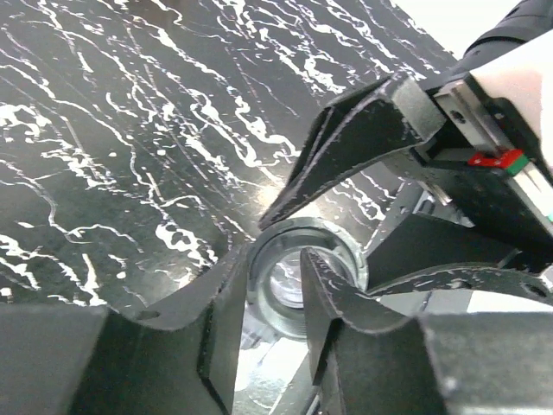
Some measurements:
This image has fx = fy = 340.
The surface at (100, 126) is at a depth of 35.2 centimetres.
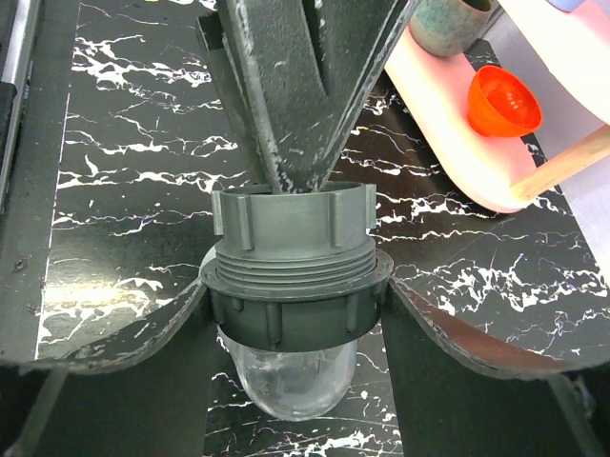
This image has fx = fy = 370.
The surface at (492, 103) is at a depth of 52.7 centimetres.
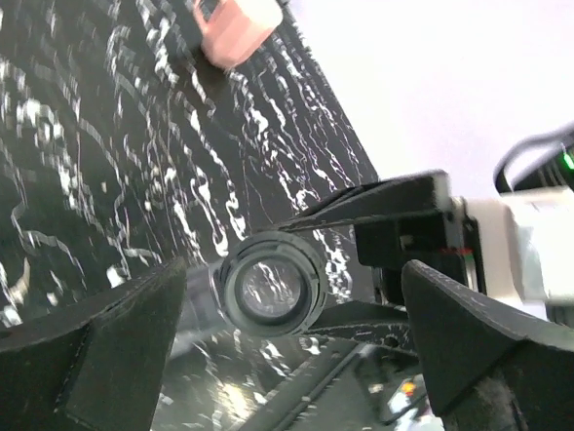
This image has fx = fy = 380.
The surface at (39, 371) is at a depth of 6.6 centimetres.
